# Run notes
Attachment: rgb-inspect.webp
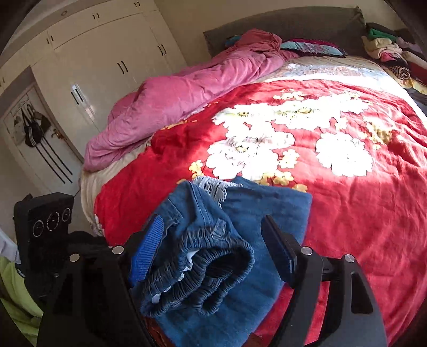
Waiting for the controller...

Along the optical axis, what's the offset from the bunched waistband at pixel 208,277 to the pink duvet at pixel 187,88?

436 millimeters

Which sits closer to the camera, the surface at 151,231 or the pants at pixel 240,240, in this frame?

the surface at 151,231

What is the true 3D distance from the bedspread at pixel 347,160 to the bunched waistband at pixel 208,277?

257 millimeters

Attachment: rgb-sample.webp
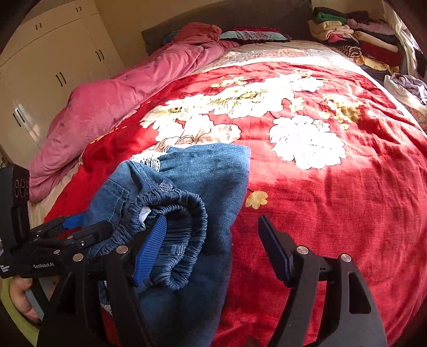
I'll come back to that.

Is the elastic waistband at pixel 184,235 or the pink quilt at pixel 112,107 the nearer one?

the elastic waistband

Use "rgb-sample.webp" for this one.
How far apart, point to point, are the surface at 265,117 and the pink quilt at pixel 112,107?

478 millimeters

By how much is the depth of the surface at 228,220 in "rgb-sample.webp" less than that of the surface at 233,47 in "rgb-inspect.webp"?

1144 millimeters

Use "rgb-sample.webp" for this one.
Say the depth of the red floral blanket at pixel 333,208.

126 millimeters

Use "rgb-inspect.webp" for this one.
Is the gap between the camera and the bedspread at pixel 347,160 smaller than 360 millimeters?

yes

